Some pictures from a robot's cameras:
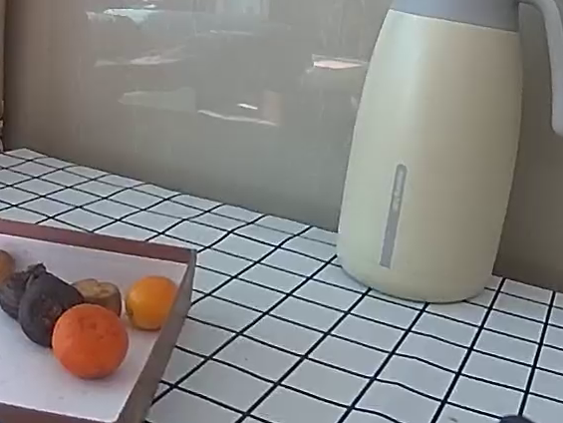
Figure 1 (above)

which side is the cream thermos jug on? right
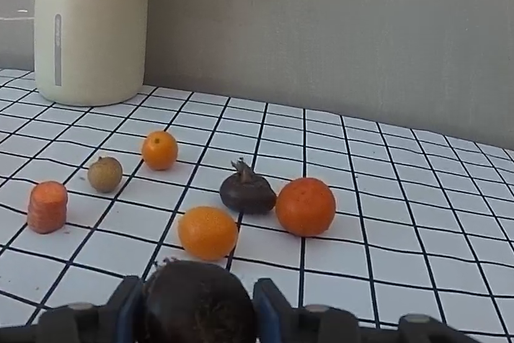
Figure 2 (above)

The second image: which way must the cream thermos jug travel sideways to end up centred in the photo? right
